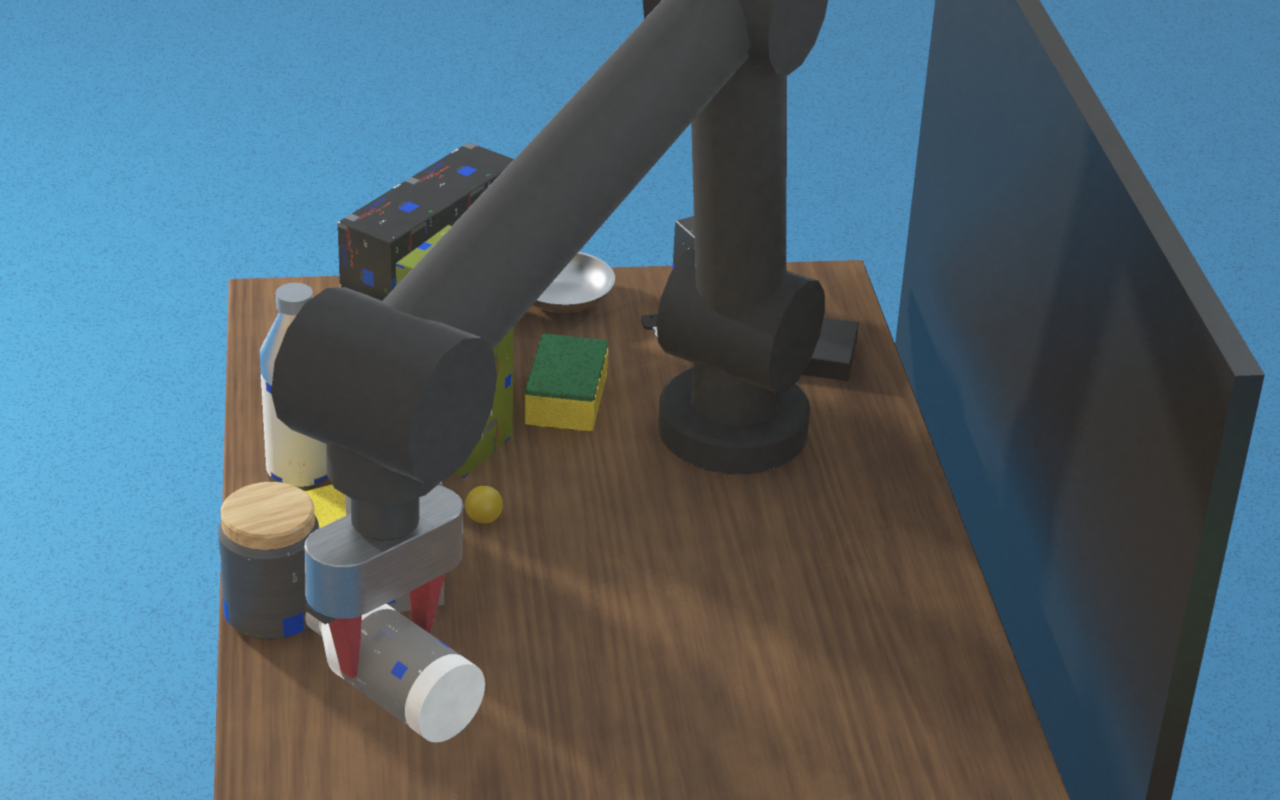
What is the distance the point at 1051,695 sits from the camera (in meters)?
2.014

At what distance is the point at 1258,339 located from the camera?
12.201 feet

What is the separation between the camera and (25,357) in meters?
3.545

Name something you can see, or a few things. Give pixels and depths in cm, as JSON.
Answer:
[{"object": "jar", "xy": [265, 558], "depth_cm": 187.6}, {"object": "bottle", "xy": [411, 674], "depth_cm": 169.4}]

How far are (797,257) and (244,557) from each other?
209.4 centimetres

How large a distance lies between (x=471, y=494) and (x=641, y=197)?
2.004 m

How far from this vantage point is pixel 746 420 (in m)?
2.136

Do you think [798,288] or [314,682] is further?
[798,288]

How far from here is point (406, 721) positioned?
1.702 metres

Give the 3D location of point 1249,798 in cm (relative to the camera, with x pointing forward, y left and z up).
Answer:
(287.5, -71.9, -47.0)

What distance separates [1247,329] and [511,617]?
2.078 metres

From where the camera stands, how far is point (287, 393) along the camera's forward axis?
1.608 metres

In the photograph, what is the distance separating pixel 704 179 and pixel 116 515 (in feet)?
4.907

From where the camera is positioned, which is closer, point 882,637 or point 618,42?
point 882,637

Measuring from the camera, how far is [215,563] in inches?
124.61

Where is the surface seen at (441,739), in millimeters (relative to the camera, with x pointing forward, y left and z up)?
(1715, 140, -239)

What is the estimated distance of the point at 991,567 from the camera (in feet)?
7.169

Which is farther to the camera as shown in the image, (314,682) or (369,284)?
(369,284)
